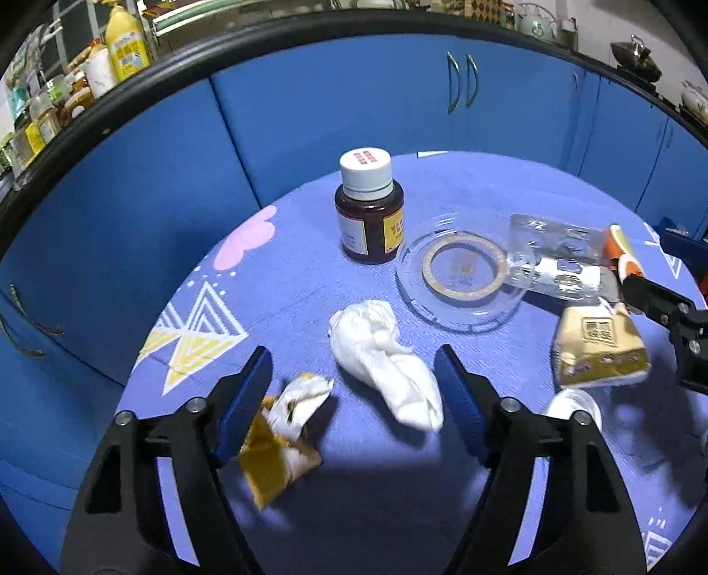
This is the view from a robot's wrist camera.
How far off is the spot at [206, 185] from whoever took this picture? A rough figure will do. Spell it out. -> twenty-five centimetres
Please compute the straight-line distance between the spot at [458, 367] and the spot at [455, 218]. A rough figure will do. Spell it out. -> fifteen centimetres
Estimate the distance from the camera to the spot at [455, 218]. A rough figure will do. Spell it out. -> twenty-one centimetres
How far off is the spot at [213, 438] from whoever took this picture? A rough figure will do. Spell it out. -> six centimetres
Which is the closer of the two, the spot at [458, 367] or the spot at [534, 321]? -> the spot at [458, 367]
